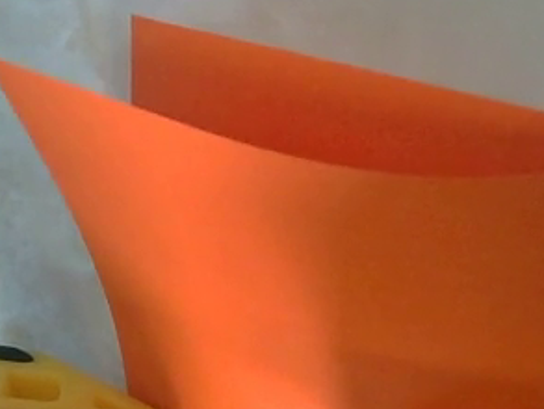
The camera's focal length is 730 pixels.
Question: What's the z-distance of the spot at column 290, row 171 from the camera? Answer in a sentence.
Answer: It's roughly 9.5 centimetres from the lens.

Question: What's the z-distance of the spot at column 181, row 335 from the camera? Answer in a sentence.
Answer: It's roughly 12.6 centimetres from the lens.

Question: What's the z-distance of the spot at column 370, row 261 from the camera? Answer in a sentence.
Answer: It's roughly 9.0 centimetres from the lens.

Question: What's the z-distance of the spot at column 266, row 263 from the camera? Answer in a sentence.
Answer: It's roughly 10.3 centimetres from the lens.

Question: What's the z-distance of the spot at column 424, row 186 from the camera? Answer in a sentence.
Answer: It's roughly 8.1 centimetres from the lens.

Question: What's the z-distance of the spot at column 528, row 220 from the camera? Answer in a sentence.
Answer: It's roughly 7.3 centimetres from the lens.

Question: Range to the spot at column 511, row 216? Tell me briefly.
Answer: Roughly 7.4 centimetres.

